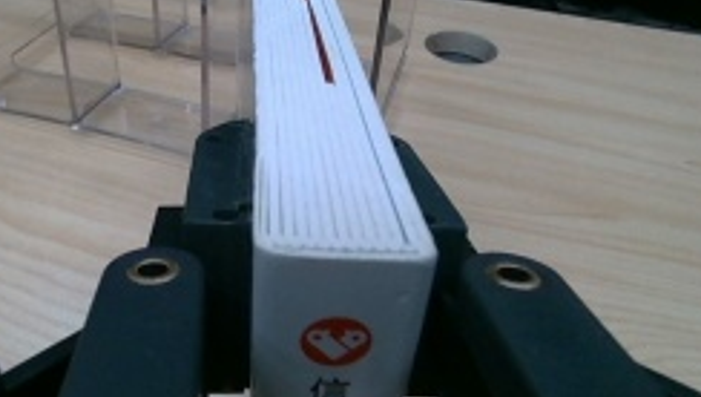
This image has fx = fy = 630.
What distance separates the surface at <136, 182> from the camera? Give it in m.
I'd say 0.306 m.
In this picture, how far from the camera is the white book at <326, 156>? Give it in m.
0.083 m, roughly.
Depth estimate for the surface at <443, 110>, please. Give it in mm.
I'd say 385 mm.
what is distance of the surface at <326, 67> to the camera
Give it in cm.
About 10.9 cm from the camera.
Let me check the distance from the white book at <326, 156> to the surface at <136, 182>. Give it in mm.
My estimate is 247 mm.
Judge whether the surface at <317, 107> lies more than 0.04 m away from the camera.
Yep
